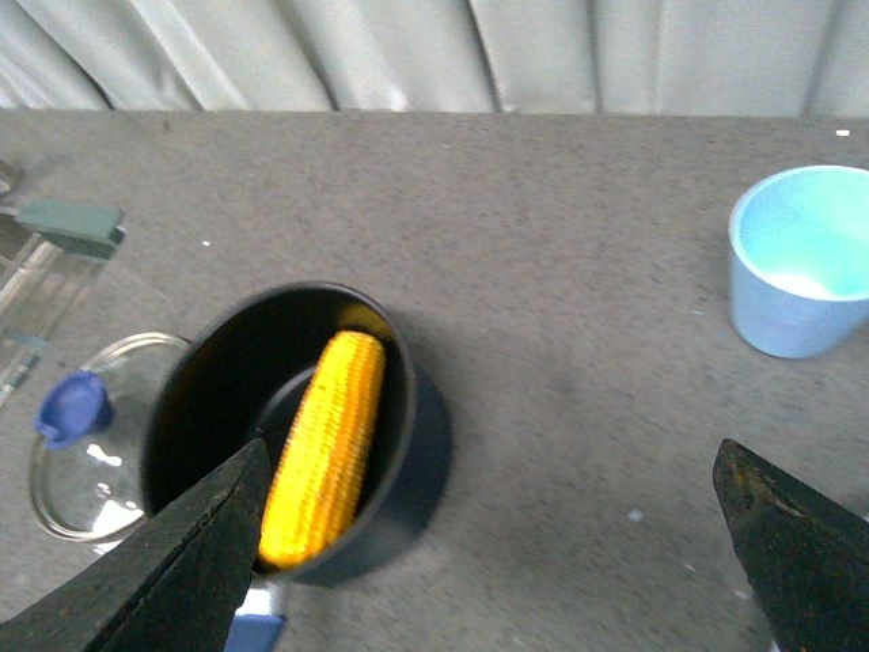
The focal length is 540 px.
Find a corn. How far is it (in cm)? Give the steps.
Position in the image: (312, 501)
Opposite edges: (286, 443), (364, 463)
Span in the image = √((364 - 286)² + (463 - 443)²) = 81 px
Real span ≈ 4.8 cm
Depth = focal length × real span / span in the image = 540 × 4.8 / 81 = 32.0 cm
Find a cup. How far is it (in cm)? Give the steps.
Position in the image: (801, 223)
Opposite edges: (799, 169), (799, 357)
Span in the image = 357 - 169 = 188 px
Real span ≈ 9.9 cm
Depth = focal length × real span / span in the image = 540 × 9.9 / 188 = 28.4 cm
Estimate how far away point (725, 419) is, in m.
0.30
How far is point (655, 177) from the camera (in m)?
0.39
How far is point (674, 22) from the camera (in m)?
0.34
